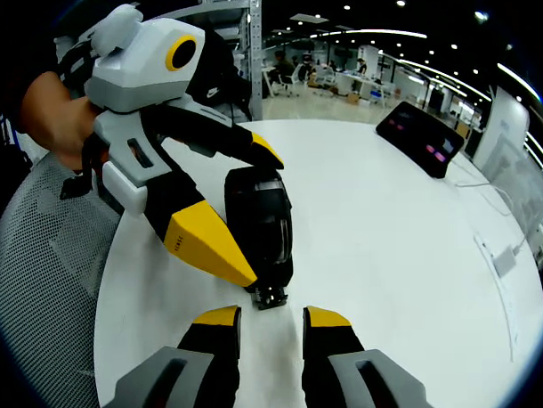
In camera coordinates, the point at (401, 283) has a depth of fifteen centimetres.
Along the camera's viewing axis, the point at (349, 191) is twenty-six centimetres out.
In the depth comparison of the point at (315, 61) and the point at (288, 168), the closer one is the point at (288, 168).
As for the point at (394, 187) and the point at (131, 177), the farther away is the point at (394, 187).
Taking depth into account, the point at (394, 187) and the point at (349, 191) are nine centimetres apart.
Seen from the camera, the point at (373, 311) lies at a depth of fourteen centimetres.
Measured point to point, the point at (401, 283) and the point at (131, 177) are twenty-four centimetres apart.
